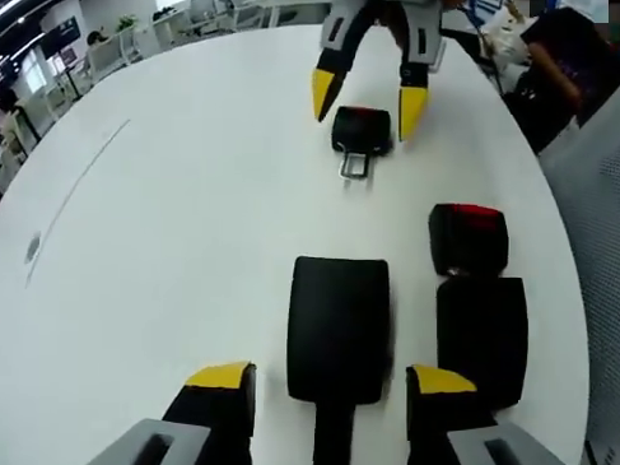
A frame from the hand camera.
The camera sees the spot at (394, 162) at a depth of 22.3 cm.
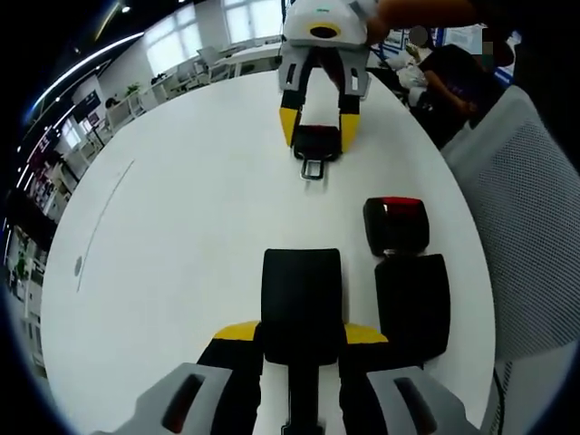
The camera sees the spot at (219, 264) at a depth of 15.8 cm.
